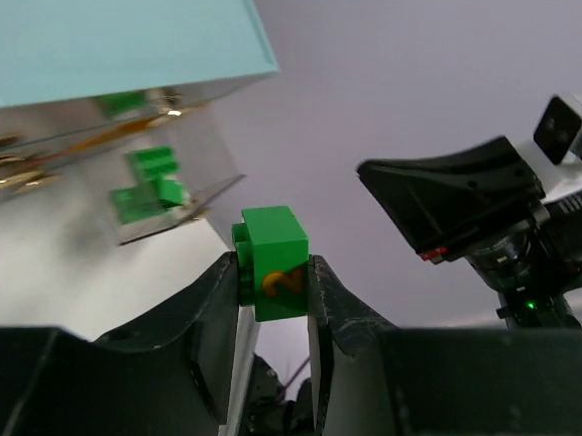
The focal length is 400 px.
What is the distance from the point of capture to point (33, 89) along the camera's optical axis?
13.8 cm

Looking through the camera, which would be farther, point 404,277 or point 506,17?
point 404,277

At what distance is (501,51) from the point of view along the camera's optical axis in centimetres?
48.6

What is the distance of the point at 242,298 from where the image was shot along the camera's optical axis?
0.135 m

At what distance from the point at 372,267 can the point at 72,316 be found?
0.508m

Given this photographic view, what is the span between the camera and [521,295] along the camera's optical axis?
0.343 metres

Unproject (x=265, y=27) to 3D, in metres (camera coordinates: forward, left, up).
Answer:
(0.504, 0.032, 0.244)

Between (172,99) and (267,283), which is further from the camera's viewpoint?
(172,99)

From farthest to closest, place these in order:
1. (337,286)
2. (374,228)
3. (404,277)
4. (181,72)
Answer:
(404,277) > (374,228) > (181,72) > (337,286)

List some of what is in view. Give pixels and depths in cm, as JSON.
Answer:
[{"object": "green lego", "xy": [273, 236], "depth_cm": 13.4}]

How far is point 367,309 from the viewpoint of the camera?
0.301ft

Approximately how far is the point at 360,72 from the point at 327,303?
491 mm

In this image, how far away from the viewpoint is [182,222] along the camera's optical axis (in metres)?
0.385

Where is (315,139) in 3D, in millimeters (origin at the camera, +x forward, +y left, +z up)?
(594, -36, 117)

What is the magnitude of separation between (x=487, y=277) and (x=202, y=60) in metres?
0.290

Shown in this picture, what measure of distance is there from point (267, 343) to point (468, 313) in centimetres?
39.7

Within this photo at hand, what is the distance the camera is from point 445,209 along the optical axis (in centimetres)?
29.4

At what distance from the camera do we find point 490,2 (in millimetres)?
458
